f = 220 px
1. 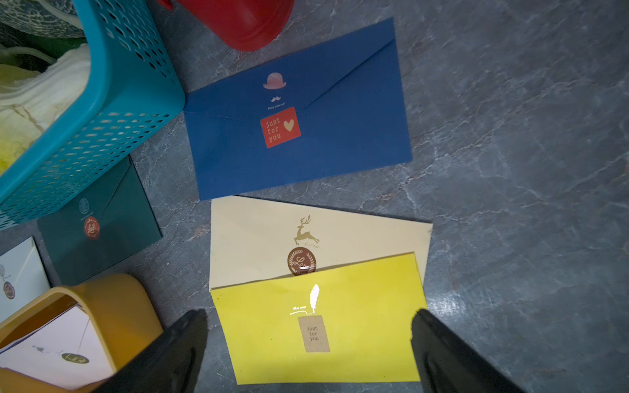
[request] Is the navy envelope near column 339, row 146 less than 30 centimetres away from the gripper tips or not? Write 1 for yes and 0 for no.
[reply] 1
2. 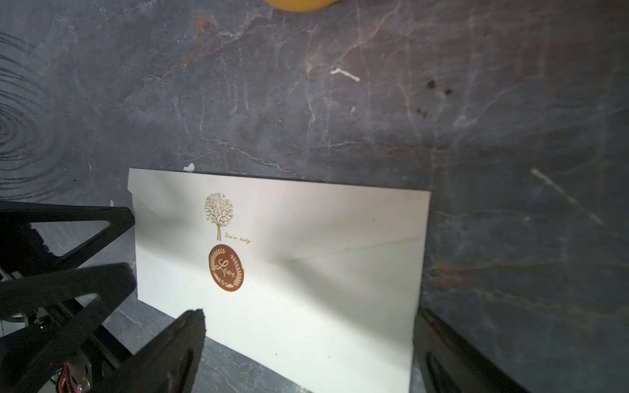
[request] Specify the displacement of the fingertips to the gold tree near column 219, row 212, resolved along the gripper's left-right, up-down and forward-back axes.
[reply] left by 5.9 centimetres, up by 1.4 centimetres, forward by 6.1 centimetres
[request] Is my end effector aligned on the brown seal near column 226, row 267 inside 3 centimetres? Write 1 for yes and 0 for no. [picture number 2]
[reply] 0
